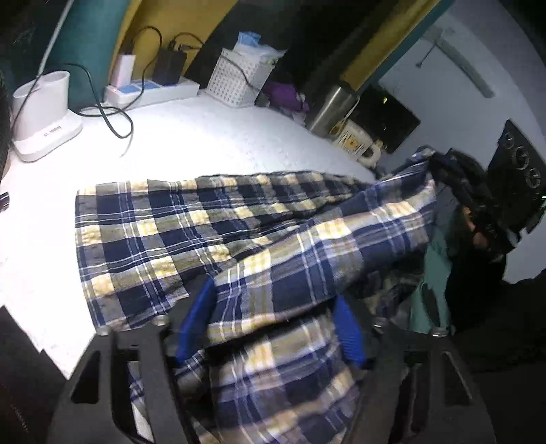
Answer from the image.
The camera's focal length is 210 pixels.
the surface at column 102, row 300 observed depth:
0.099 meters
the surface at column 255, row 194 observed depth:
0.234 meters
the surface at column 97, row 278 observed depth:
0.105 meters
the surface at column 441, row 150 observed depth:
1.558 meters
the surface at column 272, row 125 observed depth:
0.426 meters
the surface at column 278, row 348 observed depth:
0.097 meters
